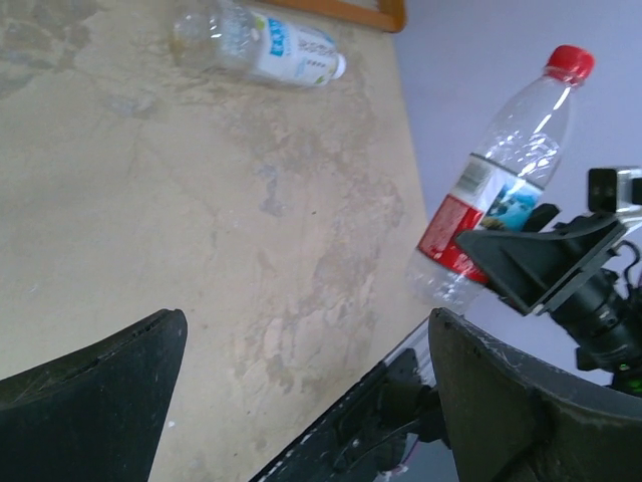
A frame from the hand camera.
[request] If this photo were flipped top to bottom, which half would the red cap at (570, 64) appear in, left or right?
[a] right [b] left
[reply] a
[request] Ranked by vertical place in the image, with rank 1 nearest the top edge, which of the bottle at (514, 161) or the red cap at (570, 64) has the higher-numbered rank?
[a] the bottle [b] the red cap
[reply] a
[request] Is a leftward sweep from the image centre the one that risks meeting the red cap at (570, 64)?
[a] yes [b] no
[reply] b
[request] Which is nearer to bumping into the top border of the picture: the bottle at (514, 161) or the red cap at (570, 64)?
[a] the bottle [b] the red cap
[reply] b
